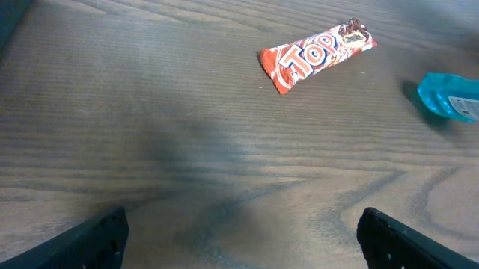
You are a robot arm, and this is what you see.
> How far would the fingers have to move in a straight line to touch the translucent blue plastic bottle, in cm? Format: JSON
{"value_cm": 29.2}
